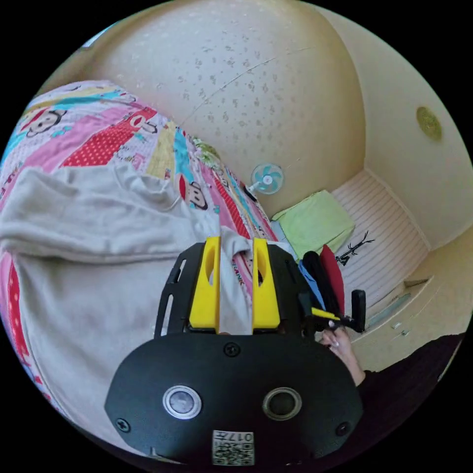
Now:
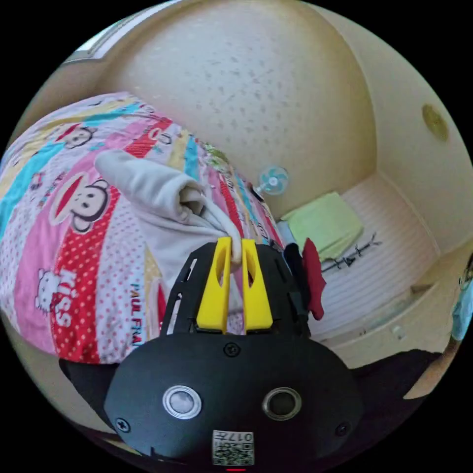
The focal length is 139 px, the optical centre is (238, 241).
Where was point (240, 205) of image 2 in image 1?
[240, 207]
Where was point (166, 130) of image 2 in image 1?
[150, 119]
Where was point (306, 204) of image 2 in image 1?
[296, 203]
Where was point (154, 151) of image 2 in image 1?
[138, 138]
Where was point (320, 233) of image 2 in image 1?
[314, 232]
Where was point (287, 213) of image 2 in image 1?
[278, 213]
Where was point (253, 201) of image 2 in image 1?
[248, 201]
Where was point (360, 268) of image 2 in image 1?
[354, 266]
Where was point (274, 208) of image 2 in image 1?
[266, 208]
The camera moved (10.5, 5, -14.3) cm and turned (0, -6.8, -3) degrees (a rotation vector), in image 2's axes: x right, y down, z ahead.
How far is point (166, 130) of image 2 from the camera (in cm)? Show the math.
Match in image 1: (150, 119)
Lens distortion: too large to triangulate
Estimated depth ≈ 73.6 cm
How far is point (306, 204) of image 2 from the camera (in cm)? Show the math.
Match in image 1: (296, 203)
Lens distortion: too large to triangulate
Estimated depth ≈ 220.5 cm
